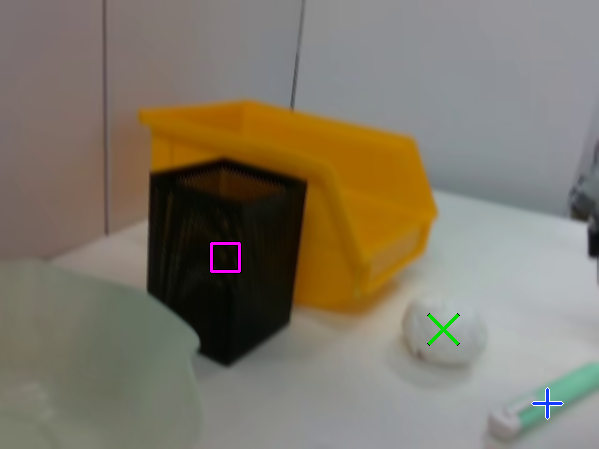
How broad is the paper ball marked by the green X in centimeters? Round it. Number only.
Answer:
5
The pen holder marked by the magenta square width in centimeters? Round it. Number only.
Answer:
10
